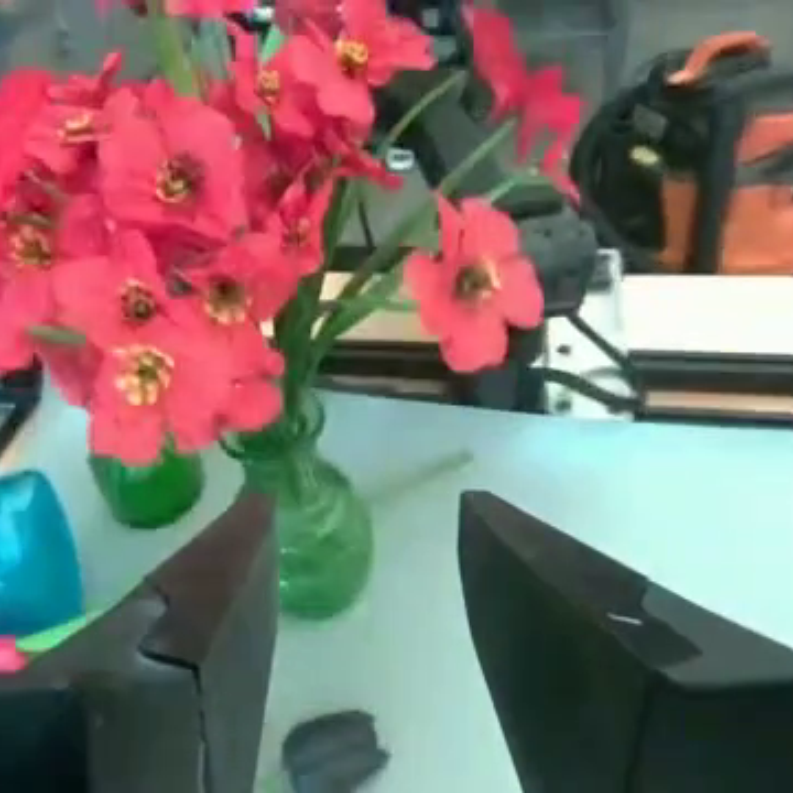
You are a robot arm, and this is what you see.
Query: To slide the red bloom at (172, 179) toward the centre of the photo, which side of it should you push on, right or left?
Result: left
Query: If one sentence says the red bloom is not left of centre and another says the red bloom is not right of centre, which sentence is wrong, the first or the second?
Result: the first
